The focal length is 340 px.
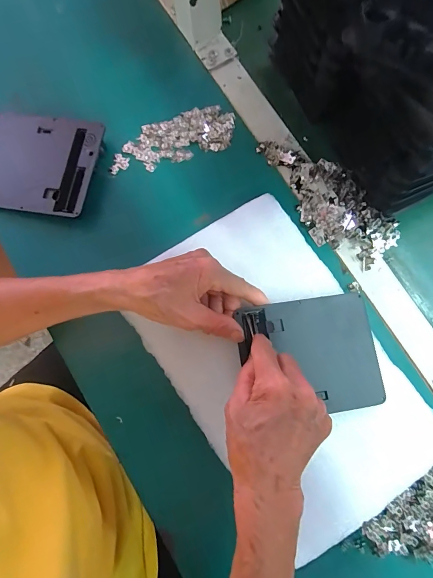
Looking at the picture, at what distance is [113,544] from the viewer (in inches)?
13.60

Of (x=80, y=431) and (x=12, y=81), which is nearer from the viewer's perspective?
(x=80, y=431)

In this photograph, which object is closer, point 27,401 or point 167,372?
point 167,372

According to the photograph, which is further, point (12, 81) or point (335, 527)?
point (12, 81)

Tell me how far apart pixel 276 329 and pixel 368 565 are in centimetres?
23.1

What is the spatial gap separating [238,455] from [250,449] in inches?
0.44

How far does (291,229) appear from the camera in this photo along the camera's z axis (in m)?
0.365

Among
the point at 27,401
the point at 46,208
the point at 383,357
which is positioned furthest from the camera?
the point at 27,401

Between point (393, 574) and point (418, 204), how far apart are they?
0.372m

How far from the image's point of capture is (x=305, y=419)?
0.248 m

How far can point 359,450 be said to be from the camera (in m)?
0.322

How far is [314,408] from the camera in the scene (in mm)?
251

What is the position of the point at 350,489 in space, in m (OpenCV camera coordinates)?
(0.128, 0.191, 0.312)

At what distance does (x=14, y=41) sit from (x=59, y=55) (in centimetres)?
5.8

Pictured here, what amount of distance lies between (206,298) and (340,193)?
19.2 cm

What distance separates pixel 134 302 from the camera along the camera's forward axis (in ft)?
0.955

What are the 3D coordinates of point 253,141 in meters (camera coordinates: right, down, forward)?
(0.043, -0.167, 0.397)

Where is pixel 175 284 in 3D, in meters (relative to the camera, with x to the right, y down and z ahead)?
(-0.034, -0.003, 0.292)

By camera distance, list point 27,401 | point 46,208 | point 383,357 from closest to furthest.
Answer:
point 383,357
point 46,208
point 27,401

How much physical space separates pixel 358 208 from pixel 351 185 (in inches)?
1.15

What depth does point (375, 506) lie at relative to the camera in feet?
1.002

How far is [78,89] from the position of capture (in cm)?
44.5

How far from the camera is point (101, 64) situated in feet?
1.446
